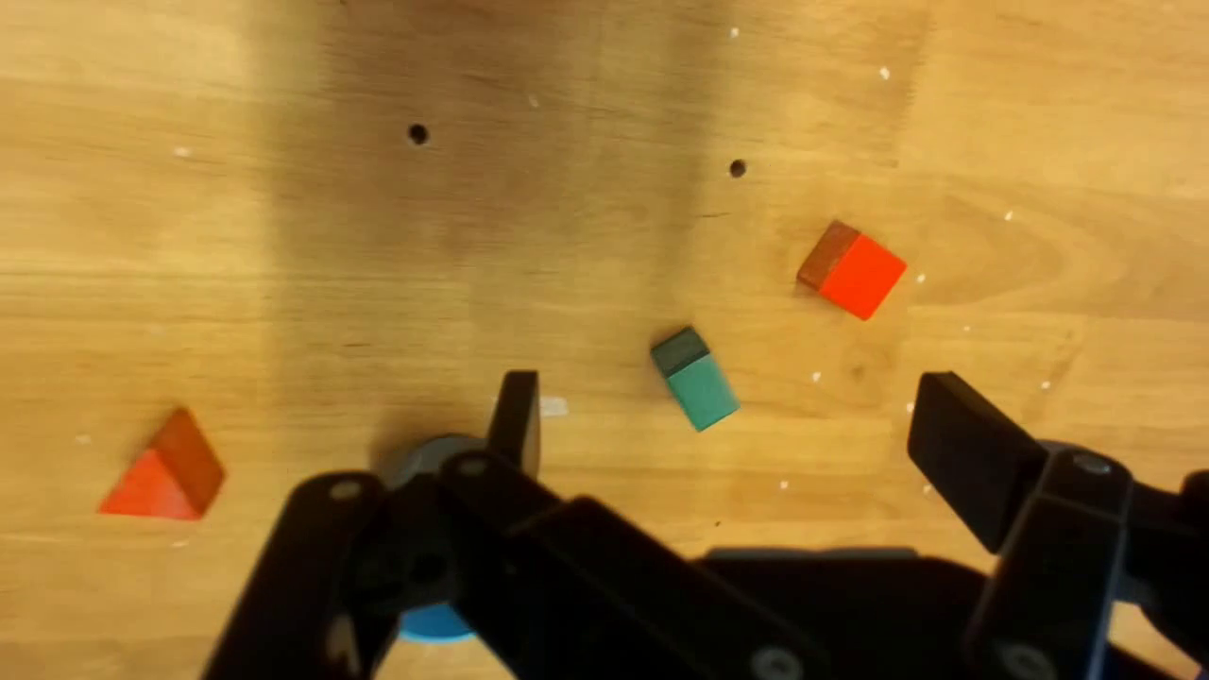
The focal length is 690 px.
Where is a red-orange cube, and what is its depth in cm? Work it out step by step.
Pixel: (850, 270)
Endpoints: (815, 246), (887, 294)
Size in pixels = sqrt((887 - 815)**2 + (294 - 246)**2) = 87 px
Actual size ~ 4.6 cm
Depth = focal length * actual size / size in pixels = 690 * 4.6 / 87 = 36.5 cm
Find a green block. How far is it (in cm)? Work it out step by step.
Pixel: (682, 355)
Endpoints: (671, 338), (719, 420)
Size in pixels = sqrt((719 - 671)**2 + (420 - 338)**2) = 95 px
Actual size ~ 5.2 cm
Depth = focal length * actual size / size in pixels = 690 * 5.2 / 95 = 37.8 cm
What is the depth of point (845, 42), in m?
0.342
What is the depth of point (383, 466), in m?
0.389
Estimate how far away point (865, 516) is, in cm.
46.3
